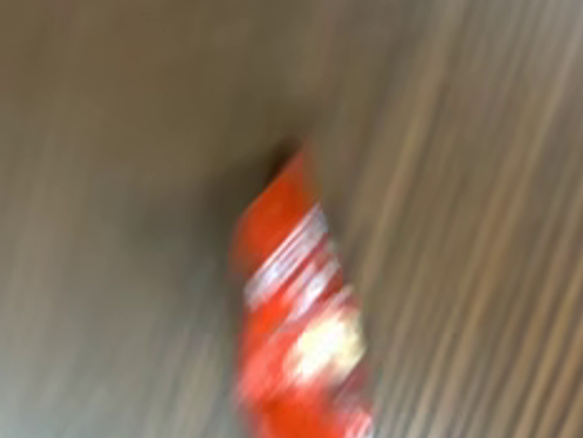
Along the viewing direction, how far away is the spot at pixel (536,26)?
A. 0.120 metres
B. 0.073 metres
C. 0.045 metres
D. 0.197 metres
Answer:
D
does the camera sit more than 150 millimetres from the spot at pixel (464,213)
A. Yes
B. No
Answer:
A
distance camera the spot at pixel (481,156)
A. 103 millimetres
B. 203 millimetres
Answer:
B
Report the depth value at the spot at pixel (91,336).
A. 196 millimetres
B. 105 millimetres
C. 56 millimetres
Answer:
A
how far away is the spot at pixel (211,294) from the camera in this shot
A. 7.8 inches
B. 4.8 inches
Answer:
A
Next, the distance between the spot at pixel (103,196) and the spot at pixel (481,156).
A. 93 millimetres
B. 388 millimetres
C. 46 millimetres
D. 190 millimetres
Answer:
A
